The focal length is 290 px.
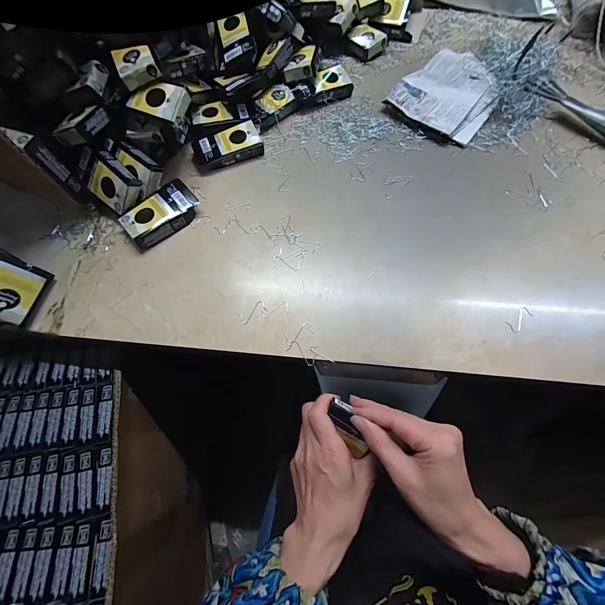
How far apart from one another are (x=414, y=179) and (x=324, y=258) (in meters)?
0.18

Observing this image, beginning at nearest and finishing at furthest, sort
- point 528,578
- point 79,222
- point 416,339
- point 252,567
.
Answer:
1. point 528,578
2. point 252,567
3. point 416,339
4. point 79,222

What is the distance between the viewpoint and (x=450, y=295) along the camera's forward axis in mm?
352

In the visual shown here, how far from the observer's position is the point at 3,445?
35.8 cm

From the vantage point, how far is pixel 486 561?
0.727ft

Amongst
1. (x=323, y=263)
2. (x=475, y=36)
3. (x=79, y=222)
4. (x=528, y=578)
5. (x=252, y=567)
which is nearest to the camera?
(x=528, y=578)

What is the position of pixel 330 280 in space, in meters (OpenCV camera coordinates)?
(0.035, -0.027, 0.365)

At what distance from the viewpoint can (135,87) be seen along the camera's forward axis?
35.9 centimetres

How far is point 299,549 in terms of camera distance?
10.19 inches

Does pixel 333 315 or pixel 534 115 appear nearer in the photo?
pixel 333 315

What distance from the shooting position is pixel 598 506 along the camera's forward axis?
0.63 meters

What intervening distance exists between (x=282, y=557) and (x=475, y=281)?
1.174ft

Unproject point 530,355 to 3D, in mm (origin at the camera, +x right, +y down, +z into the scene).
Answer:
(251, 58, 320)

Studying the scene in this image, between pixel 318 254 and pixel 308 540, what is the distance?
0.980 ft

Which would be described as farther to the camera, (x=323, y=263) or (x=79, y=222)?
(x=79, y=222)

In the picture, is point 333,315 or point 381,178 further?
point 381,178

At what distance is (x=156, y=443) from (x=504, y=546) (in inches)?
17.58

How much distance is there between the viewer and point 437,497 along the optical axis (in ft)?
0.74

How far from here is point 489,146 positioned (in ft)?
1.44

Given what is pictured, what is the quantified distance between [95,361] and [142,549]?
0.24 meters

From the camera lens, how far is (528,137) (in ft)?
1.45

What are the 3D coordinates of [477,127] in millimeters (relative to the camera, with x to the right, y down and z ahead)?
(264, -264, 440)

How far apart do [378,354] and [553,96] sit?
0.49 metres
